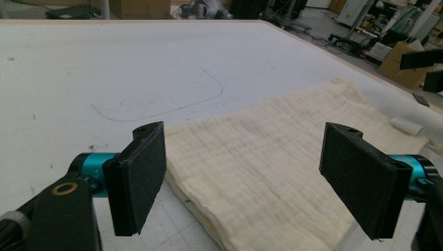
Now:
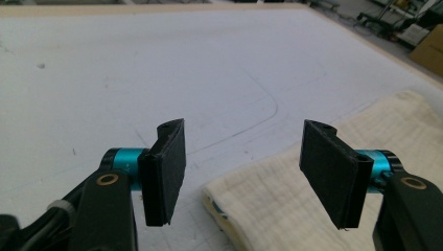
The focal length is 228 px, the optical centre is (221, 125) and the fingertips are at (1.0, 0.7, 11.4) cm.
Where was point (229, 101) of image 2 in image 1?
[179, 85]
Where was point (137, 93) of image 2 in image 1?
[96, 79]
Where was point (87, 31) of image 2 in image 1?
[56, 36]
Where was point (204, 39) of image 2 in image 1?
[164, 43]
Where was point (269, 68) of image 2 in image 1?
[220, 63]
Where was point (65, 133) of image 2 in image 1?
[27, 104]
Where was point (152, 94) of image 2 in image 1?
[109, 79]
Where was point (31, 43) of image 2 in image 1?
[3, 43]
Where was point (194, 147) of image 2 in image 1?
[142, 116]
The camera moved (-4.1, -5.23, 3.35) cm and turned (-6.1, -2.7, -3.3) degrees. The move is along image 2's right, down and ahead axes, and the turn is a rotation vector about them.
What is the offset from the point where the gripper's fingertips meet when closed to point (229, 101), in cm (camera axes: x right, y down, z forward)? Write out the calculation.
In image 1: (179, 85)
Lens distortion: small
Without the rotation = (179, 85) rotated by (6.1, 2.7, 3.3) degrees = (192, 58)
Parallax in y = 58 - 101 = -43 px
Pixels from centre = 58 - 125 = -67 px
Depth = (focal length * move down - pixels from centre * move ahead) / parallax = (228 * (-5.23) - (-67) * 3.35) / (-43) = (-1192.44 - (-224.45)) / (-43) = -967.99 / (-43) = 22.5 cm
Right of the camera = (x - centre x) * depth / focal length = (229 - 221) * 22.5 / 228 = 0.8 cm
Down from the camera = (y - centre y) * depth / focal length = (101 - 125) * 22.5 / 228 = -2.4 cm
Offset = (right, down, depth) - fingertips = (0.8, -2.4, 22.5) - (1.0, 0.7, 11.4) = (-0.2, -3.1, 11.1) cm
Would closing now pinch that exact spot? no
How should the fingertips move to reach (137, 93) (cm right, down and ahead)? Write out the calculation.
In image 1: (96, 79)
Lens distortion: small
Without the rotation = (96, 79) rotated by (6.1, 2.7, 3.3) degrees = (110, 48)
Parallax in y = 48 - 93 = -45 px
Pixels from centre = 48 - 125 = -77 px
Depth = (focal length * move down - pixels from centre * move ahead) / parallax = (228 * (-5.23) - (-77) * 3.35) / (-45) = (-1192.44 - (-257.95)) / (-45) = -934.49 / (-45) = 20.8 cm
Right of the camera = (x - centre x) * depth / focal length = (137 - 221) * 20.8 / 228 = -7.7 cm
Down from the camera = (y - centre y) * depth / focal length = (93 - 125) * 20.8 / 228 = -2.9 cm
Offset = (right, down, depth) - fingertips = (-7.7, -2.9, 20.8) - (1.0, 0.7, 11.4) = (-8.7, -3.6, 9.4) cm
Would closing now pinch that exact spot? no
